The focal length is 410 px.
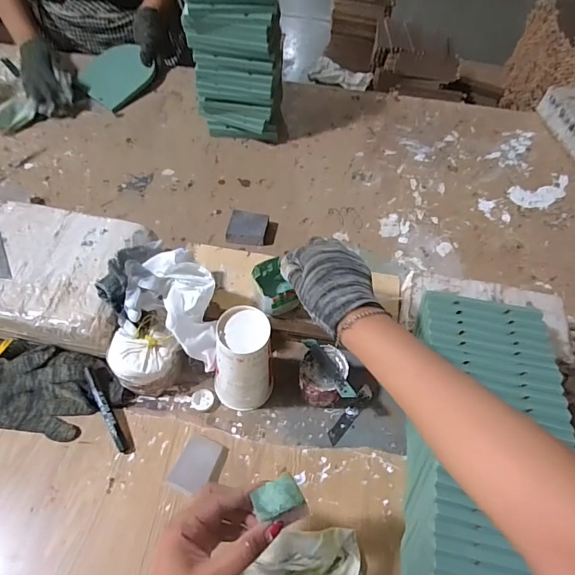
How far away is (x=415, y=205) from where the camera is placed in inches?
32.34

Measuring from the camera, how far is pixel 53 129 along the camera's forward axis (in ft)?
2.935

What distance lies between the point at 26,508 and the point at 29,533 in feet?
0.100

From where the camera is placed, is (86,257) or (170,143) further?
(170,143)

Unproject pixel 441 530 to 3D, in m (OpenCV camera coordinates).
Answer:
(0.142, 0.224, 0.378)

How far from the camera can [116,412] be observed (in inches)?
22.53

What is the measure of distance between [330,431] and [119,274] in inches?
14.41

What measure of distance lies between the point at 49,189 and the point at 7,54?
1.584 ft

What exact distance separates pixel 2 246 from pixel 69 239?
3.72 inches

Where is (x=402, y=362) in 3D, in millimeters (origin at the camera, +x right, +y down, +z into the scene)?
(99, 64, 351)

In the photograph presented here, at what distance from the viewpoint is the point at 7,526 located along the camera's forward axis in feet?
1.626

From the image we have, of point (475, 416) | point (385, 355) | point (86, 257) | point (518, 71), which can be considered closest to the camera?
point (475, 416)

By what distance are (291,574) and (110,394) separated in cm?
32.8

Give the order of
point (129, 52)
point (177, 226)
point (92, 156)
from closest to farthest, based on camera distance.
point (177, 226) → point (92, 156) → point (129, 52)

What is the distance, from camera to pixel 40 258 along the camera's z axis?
23.68 inches

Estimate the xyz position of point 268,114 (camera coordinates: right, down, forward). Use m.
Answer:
(-0.038, -0.344, 0.822)

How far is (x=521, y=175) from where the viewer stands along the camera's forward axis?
0.881 metres

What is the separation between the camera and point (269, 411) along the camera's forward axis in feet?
1.948

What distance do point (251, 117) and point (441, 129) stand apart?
17.32 inches

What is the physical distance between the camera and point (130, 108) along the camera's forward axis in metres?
0.934

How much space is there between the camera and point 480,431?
11.58 inches

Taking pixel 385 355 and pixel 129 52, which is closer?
pixel 385 355

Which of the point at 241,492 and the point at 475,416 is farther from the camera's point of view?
the point at 241,492
